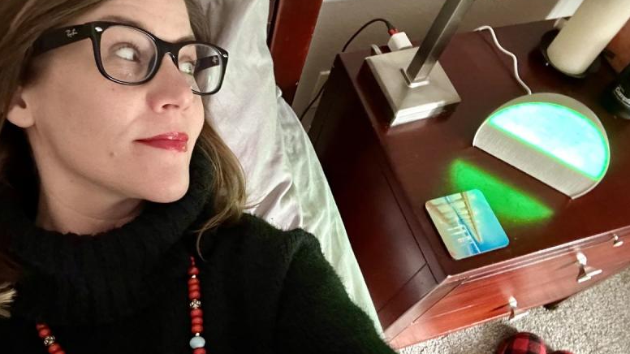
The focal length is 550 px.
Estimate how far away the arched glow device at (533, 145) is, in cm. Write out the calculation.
Edges: (491, 112), (606, 174)
True span ≈ 24.6 cm
Span in the image = √((606 − 491)² + (174 − 112)²) = 131 px
Depth = focal length × true span / span in the image = 550 × 24.6 / 131 = 103.3 cm
